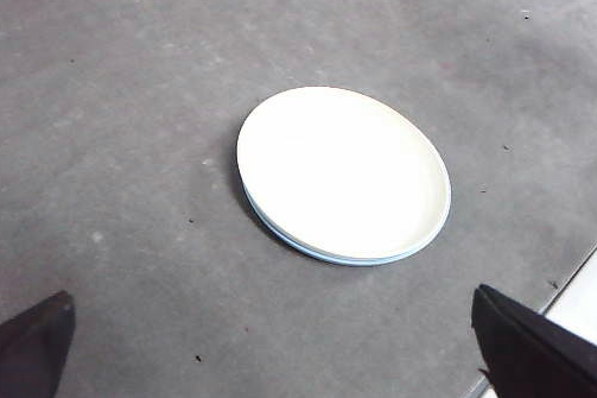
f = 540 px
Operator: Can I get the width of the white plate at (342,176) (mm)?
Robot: Approx. 204 mm
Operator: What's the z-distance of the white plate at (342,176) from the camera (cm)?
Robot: Approx. 52.4 cm
